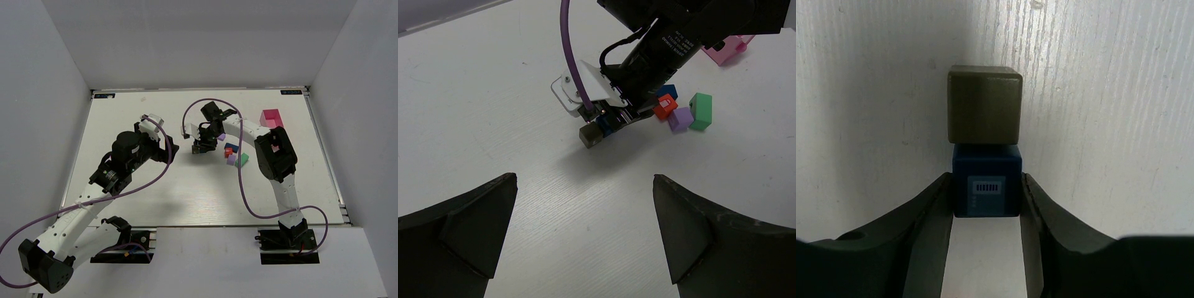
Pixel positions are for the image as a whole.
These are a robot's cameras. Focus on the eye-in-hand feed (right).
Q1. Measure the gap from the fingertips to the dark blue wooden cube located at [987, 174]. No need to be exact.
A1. 0.02 meters

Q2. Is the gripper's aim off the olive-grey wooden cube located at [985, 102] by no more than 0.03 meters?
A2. no

